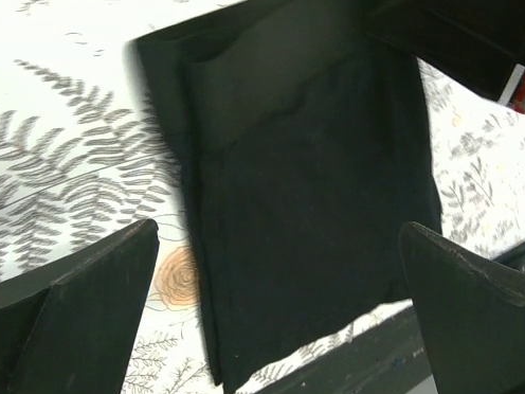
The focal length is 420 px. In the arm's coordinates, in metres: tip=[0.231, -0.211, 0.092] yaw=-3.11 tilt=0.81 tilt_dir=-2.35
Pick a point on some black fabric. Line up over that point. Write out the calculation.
Black fabric: pixel (293, 117)
Spot straight below the gripper: (190, 177)
Offset right in the image ≈ 0.057 m
Offset up in the image ≈ 0.024 m
Image right, in the arm's axes = (cos(yaw), sin(yaw)) = (cos(-3.11), sin(-3.11)) = (-1.000, -0.032)
Image up, in the arm's axes = (-sin(yaw), cos(yaw)) = (0.032, -1.000)
Move = offset right × image right + offset up × image up = 0.057 × (-1.000, -0.032) + 0.024 × (0.032, -1.000) = (-0.056, -0.026) m
New position = tip + move = (0.231, -0.211) + (-0.056, -0.026) = (0.175, -0.237) m
Distance to move = √((-0.056)² + (-0.026)²) = 0.062 m
Lined up before moving (within 0.02 m)? 0.062 ≥ 0.02, so no
